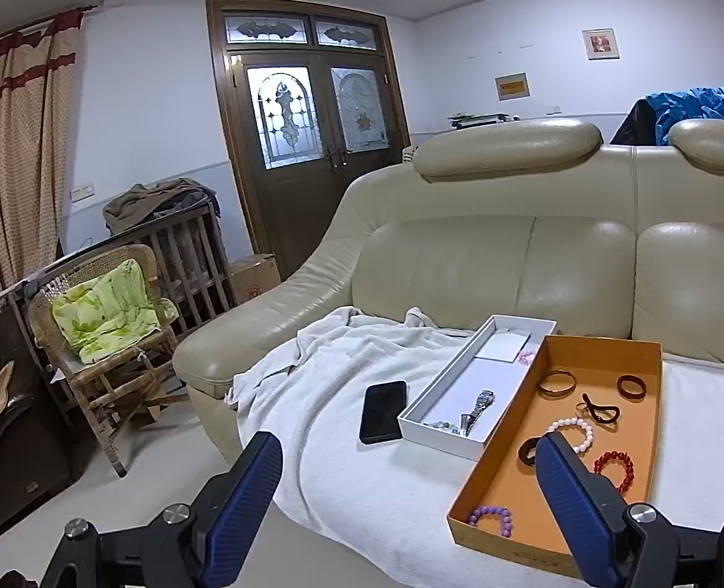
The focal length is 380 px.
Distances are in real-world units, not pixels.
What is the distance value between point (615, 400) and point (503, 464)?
0.198m

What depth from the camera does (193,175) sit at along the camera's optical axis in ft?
8.309

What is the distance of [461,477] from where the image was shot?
16.92 inches

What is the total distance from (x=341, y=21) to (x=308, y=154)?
1.740 m

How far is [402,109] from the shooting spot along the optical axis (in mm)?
4048

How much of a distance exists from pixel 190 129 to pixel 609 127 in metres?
3.817

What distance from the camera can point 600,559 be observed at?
5.3 centimetres

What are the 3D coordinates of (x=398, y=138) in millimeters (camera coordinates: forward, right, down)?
(4139, 383, -1808)

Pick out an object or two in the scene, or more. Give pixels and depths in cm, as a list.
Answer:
- silver metal watch (478, 410): 52.4 cm

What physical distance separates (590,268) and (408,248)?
18.20 inches

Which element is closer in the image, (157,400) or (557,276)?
(557,276)

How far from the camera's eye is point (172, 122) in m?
2.343

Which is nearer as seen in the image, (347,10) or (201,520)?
(201,520)

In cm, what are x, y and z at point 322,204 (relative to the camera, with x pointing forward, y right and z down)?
(350.1, -38.0, -83.8)

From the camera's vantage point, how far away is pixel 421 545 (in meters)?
0.373

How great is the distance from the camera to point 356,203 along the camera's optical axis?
127.6cm

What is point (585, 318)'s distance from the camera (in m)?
0.640
